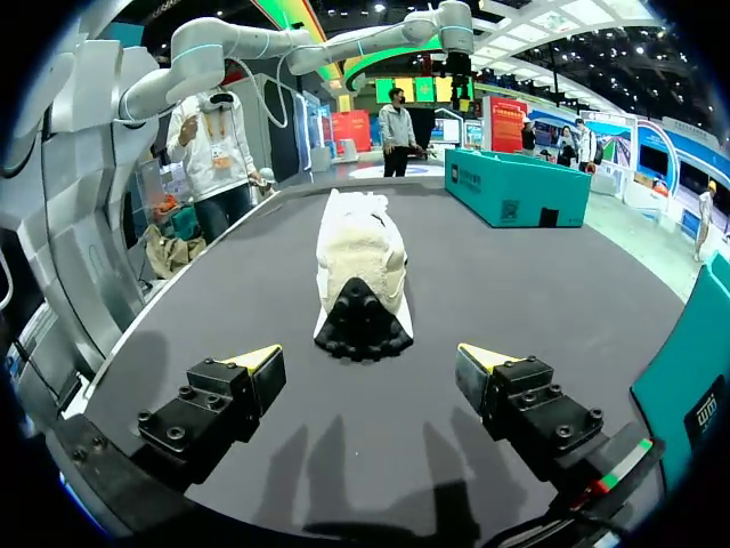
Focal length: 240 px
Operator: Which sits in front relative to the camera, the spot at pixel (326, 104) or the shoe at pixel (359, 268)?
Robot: the shoe at pixel (359, 268)
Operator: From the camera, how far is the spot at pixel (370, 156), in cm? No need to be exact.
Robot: 678 cm
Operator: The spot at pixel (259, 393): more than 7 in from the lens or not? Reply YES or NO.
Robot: NO
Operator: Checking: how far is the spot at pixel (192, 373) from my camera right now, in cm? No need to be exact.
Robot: 6 cm
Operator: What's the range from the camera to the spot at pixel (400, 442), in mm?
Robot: 132 mm
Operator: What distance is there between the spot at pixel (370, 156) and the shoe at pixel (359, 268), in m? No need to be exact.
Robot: 7.33 m
